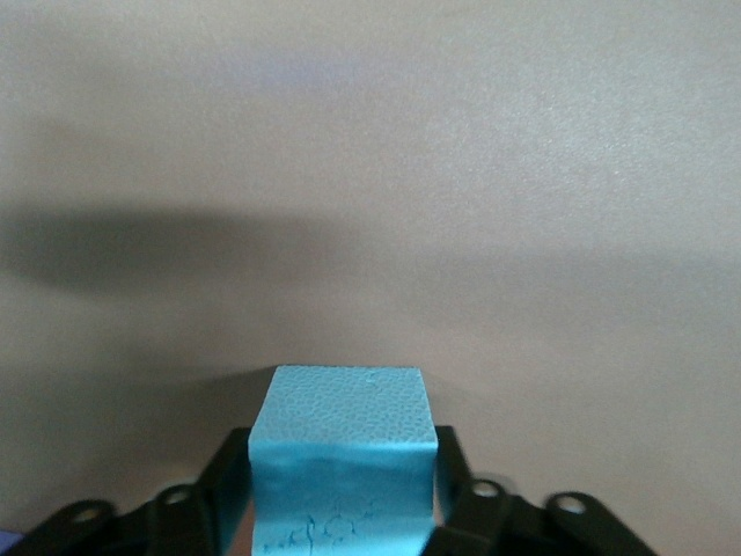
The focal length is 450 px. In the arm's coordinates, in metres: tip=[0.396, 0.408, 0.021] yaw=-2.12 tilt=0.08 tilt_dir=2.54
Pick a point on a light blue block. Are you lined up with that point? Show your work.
Light blue block: at (343, 439)
Going straight down, the gripper lands at: (343, 442)
Offset right in the picture ≈ 0.002 m
Offset up in the picture ≈ 0.018 m
Picture right, in the arm's axes = (cos(yaw), sin(yaw)) = (cos(-2.12), sin(-2.12)) = (-0.522, -0.853)
Picture up, in the arm's axes = (-sin(yaw), cos(yaw)) = (0.853, -0.522)
Move = offset right × picture right + offset up × picture up = 0.002 × (-0.522, -0.853) + 0.018 × (0.853, -0.522) = (0.014, -0.011) m
Goal = tip + move = (0.396, 0.408) + (0.014, -0.011) = (0.410, 0.397) m
Length of the move = √(0.014² + (-0.011)²) = 0.018 m
Lined up (within 0.02 m)? 0.018 < 0.02, so yes
